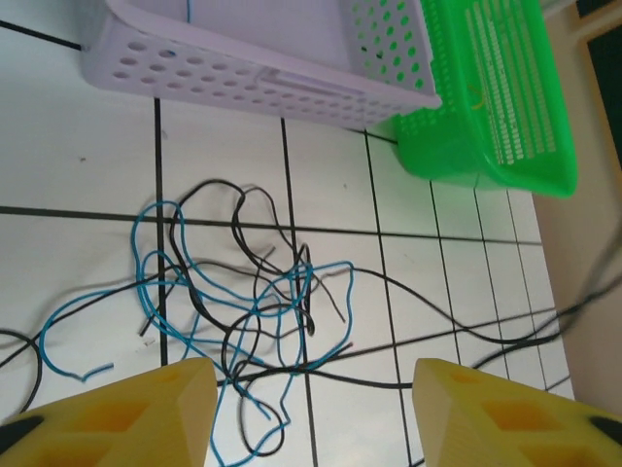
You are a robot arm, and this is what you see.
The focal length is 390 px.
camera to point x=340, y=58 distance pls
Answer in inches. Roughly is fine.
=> The depth is 14 in.
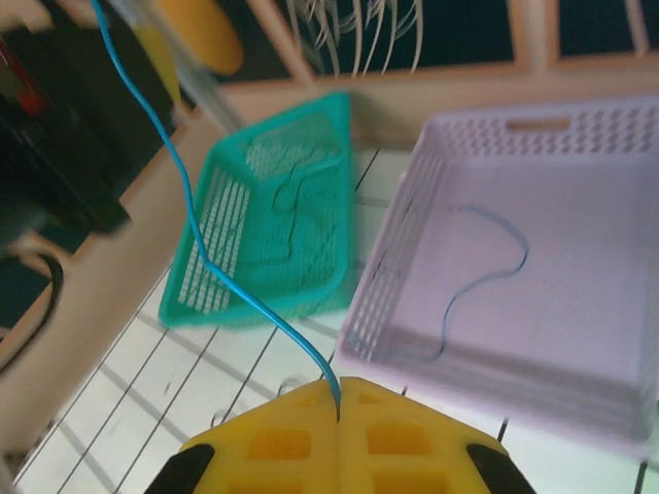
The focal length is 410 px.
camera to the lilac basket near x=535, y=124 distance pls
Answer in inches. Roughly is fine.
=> The depth is 18 in.
